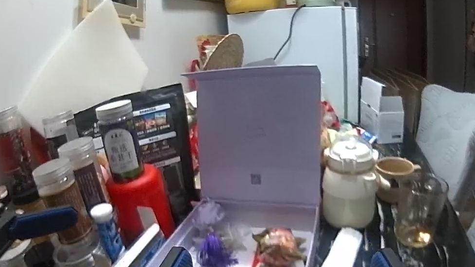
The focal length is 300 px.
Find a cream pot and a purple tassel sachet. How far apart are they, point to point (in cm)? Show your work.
Cream pot: pixel (348, 191), depth ≈ 47.9 cm
Purple tassel sachet: pixel (215, 251), depth ≈ 43.7 cm
Offset in the image plane ≈ 22.7 cm
Depth offset = 47.9 - 43.7 = 4.2 cm
Straight-line distance = √(offset in the image plane² + depth offset²) = √(22.7² + 4.2²) = 23.1 cm
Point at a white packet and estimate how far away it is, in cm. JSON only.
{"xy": [338, 258], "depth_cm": 43.1}
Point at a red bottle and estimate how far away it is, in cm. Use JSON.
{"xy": [140, 199], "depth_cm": 41.7}
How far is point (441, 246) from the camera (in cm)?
45.7
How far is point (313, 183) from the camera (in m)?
0.492
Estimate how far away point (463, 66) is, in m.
2.612
